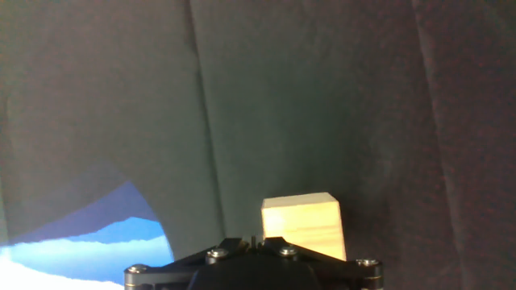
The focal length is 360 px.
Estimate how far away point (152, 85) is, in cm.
35.6
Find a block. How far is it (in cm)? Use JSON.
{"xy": [300, 217], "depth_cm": 28.7}
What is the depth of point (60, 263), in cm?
35.4
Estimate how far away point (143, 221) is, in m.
0.352
